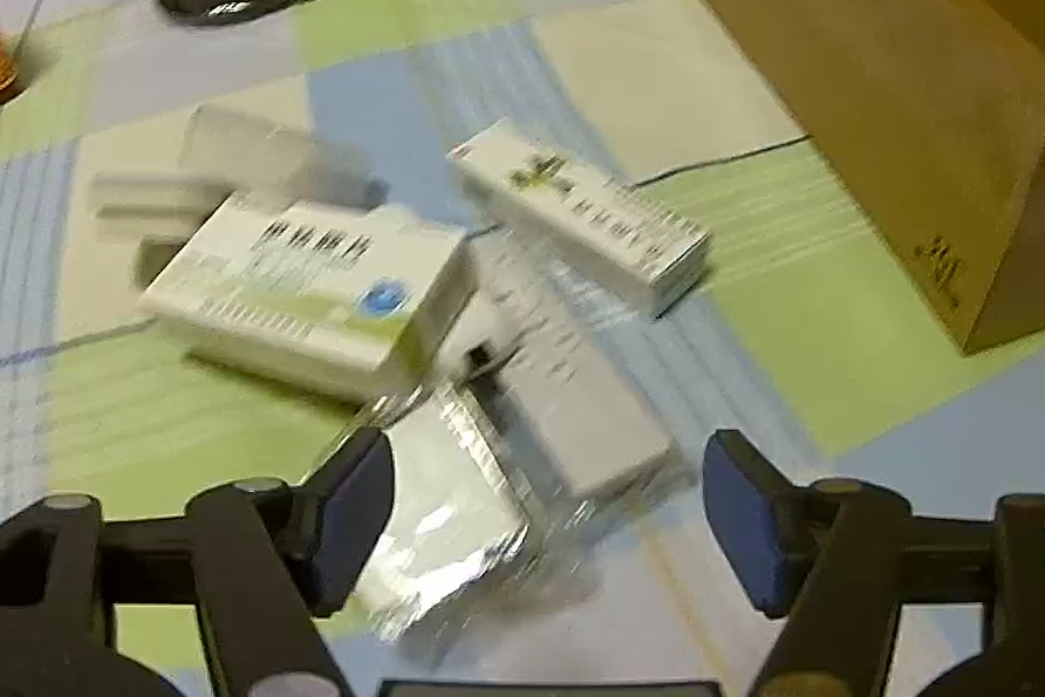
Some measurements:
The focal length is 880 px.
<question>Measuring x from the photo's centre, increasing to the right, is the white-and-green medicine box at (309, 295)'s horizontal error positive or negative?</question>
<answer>Negative</answer>
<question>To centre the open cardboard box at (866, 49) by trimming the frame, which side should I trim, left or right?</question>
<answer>Left</answer>
